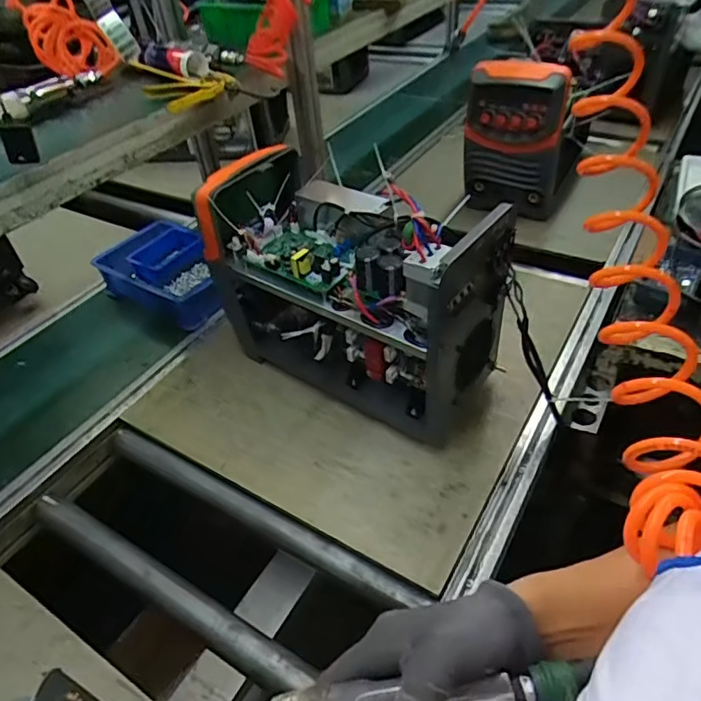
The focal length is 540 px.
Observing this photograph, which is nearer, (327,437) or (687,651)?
(687,651)

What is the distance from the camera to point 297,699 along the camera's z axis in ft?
1.042

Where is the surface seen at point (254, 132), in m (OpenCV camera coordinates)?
(-0.282, -0.644, 1.597)

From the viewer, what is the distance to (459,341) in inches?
32.19

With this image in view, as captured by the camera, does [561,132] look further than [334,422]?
Yes

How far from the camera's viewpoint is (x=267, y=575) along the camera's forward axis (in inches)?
35.88

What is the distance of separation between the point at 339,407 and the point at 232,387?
0.675 ft

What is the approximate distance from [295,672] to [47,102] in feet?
3.021

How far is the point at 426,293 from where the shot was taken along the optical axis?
668 millimetres

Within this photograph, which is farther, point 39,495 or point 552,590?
point 39,495

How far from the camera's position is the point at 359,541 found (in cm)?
72.4

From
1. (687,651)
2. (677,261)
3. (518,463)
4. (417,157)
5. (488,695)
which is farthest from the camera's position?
(417,157)

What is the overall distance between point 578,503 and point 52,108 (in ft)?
4.228

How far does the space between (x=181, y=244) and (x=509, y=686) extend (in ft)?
3.613

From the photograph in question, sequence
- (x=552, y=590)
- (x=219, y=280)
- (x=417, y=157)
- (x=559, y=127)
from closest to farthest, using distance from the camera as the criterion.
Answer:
(x=552, y=590)
(x=219, y=280)
(x=559, y=127)
(x=417, y=157)

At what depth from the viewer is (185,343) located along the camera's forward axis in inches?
41.60

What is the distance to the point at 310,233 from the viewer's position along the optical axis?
0.873 meters

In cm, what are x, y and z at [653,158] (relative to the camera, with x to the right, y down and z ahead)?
(92.9, -58.8, 165.8)

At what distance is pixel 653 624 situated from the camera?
0.239 m

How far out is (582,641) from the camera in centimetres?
34.1

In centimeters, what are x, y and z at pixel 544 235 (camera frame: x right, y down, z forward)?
(46.0, -27.3, 128.4)

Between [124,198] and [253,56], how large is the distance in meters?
0.820

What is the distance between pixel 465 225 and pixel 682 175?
0.654 m
